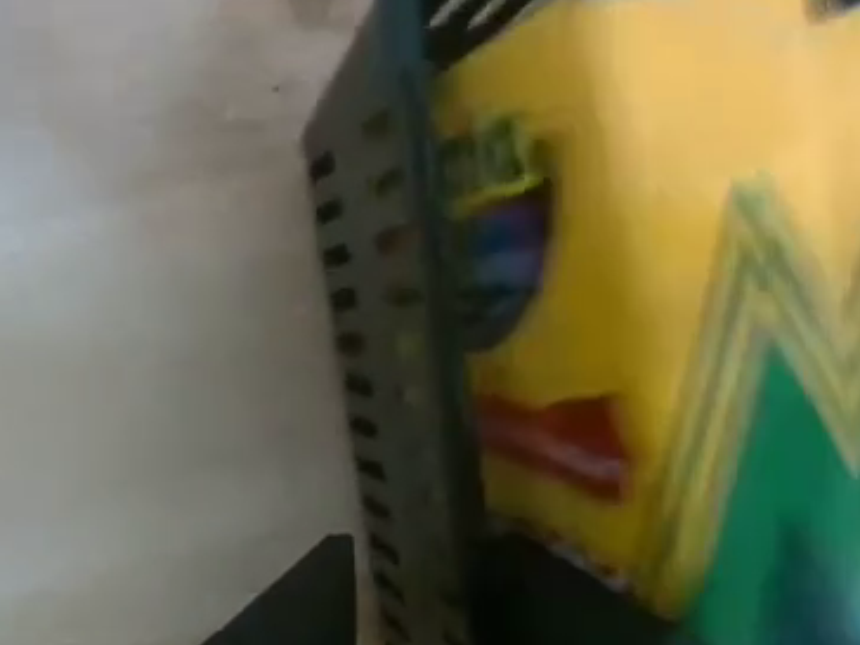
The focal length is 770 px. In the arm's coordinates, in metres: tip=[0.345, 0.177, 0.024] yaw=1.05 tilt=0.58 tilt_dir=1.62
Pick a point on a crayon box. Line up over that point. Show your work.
Crayon box: at (709, 343)
Where the gripper would land: (430, 554)
Gap right in the picture: about 0.008 m
Gap up in the picture: about 0.028 m
Picture right, in the arm's axes = (cos(yaw), sin(yaw)) = (cos(1.05), sin(1.05)) = (0.498, 0.867)
Picture up, in the arm's axes = (-sin(yaw), cos(yaw)) = (-0.867, 0.498)
Move = gap right * picture right + gap up * picture up = 0.008 * (0.498, 0.867) + 0.028 * (-0.867, 0.498) = (-0.020, 0.021) m
Goal = tip + move = (0.345, 0.177) + (-0.020, 0.021) = (0.325, 0.198) m
Distance to move = sqrt((-0.020)^2 + 0.021^2) = 0.029 m
Lined up to begin with (within 0.02 m)? 0.029 >= 0.02, so no
